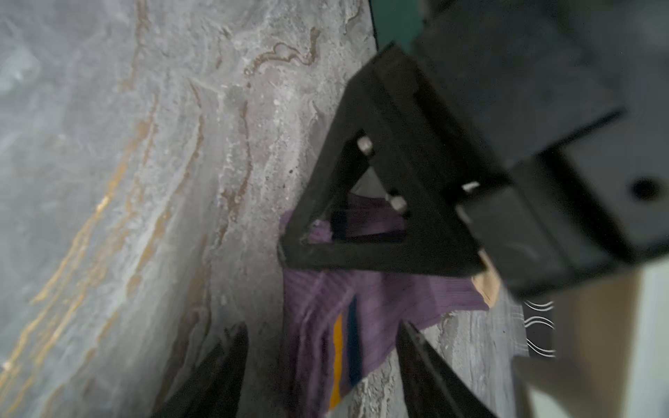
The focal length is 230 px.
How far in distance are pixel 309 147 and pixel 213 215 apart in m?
0.068

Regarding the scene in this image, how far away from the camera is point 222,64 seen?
11.2 centimetres

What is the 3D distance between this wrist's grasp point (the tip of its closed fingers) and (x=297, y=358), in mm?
31

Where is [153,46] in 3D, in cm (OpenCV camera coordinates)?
(-6.8, -5.9, 9.4)

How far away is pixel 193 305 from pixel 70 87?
82 millimetres

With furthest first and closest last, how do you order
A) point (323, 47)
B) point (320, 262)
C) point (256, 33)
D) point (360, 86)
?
point (323, 47) > point (256, 33) > point (320, 262) > point (360, 86)

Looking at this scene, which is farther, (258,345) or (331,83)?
(331,83)

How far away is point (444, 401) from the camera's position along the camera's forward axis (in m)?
0.063

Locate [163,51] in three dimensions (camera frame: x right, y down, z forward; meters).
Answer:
(-0.065, -0.059, 0.096)

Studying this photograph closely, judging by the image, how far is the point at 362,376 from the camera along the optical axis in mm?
139

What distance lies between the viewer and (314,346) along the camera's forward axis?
11.5 cm

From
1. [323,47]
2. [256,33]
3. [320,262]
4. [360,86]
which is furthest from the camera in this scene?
[323,47]

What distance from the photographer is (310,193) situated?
0.097m

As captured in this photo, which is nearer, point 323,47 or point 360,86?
point 360,86

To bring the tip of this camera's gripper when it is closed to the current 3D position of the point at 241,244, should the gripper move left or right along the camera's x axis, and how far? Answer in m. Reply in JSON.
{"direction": "left", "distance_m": 0.036}

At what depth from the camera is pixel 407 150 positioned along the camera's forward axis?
0.066m

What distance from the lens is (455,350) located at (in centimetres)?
24.6

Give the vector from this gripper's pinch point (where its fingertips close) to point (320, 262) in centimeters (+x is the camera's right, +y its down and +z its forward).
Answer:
(0.0, -2.8, 0.4)

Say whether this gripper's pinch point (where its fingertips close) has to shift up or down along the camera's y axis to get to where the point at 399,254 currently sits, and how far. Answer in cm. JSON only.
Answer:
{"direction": "up", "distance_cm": 3.6}

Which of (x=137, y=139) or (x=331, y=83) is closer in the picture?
(x=137, y=139)

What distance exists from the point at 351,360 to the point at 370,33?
0.235m

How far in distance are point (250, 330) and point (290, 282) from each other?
0.027 meters

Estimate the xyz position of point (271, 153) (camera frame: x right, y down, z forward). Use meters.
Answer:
(-0.027, -0.025, 0.125)

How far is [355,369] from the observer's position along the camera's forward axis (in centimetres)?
13.6

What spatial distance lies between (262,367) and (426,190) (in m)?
0.103

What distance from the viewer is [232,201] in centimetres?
10.8
